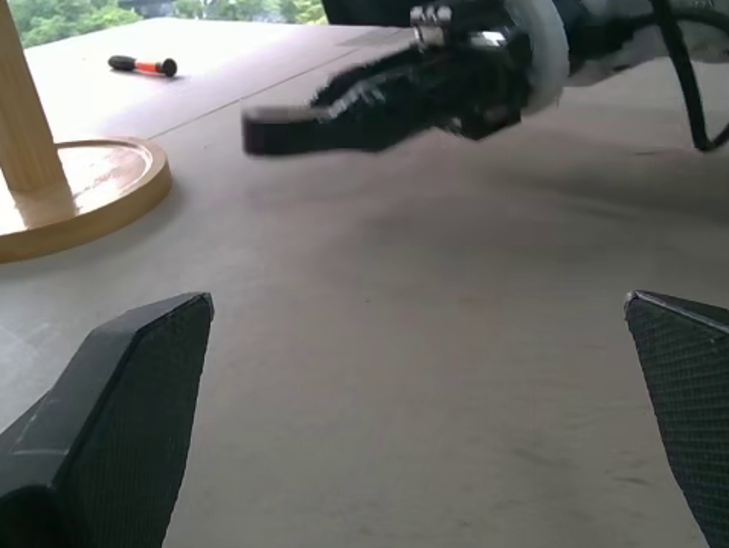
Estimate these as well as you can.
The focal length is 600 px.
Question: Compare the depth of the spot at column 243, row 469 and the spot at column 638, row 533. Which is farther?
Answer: spot at column 243, row 469

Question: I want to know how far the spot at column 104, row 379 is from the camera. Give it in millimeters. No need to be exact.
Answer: 68

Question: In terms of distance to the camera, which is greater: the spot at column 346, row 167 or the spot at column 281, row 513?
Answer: spot at column 346, row 167

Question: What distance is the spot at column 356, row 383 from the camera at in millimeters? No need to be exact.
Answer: 173

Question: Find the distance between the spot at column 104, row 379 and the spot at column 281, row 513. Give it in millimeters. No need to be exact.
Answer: 82

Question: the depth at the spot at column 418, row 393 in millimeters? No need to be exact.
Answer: 169

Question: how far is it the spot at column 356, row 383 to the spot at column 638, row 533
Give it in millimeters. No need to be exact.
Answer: 80

